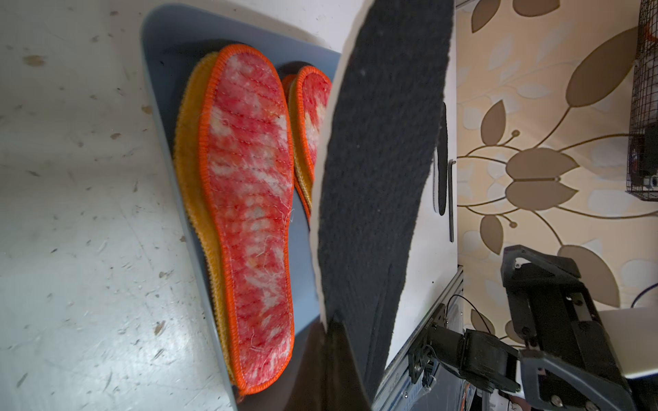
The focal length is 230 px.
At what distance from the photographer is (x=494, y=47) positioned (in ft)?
1.992

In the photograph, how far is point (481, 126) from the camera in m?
0.651

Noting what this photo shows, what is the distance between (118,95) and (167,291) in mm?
117

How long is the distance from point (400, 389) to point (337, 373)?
456 mm

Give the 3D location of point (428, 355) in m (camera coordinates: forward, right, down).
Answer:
(0.479, 0.211, 0.296)

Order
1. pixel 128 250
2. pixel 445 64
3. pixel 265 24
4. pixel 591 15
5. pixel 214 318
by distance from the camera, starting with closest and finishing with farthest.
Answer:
1. pixel 445 64
2. pixel 128 250
3. pixel 214 318
4. pixel 265 24
5. pixel 591 15

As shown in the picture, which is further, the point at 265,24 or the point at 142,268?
the point at 265,24

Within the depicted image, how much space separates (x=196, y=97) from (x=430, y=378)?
0.649m

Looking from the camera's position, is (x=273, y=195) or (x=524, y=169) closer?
(x=273, y=195)

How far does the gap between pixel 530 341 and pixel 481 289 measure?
0.559 meters

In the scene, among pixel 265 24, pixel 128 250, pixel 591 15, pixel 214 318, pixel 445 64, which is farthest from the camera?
pixel 591 15

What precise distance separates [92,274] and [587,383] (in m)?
0.350

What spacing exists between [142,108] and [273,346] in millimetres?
184

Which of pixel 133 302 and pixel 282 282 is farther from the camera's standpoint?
pixel 282 282

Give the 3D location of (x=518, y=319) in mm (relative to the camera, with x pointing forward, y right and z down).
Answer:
(246, 205, 116)

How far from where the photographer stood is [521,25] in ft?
1.864

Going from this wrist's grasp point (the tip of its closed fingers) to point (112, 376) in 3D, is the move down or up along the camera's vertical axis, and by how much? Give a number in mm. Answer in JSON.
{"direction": "down", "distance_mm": 45}

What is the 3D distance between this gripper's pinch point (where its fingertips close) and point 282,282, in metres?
0.103

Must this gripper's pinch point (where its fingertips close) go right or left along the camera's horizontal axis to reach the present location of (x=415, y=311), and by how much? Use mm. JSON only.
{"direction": "right", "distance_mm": 177}

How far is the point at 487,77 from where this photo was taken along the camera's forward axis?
2.052 ft

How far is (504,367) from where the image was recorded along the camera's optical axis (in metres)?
0.393

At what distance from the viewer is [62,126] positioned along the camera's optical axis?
117 mm

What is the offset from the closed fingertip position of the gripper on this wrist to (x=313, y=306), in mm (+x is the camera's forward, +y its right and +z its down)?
(159, -16, 56)

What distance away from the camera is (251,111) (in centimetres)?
16.1

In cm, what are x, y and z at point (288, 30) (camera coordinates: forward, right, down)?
(21.7, -3.8, -15.4)

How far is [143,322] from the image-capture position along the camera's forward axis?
144 millimetres

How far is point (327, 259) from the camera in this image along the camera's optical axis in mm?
85
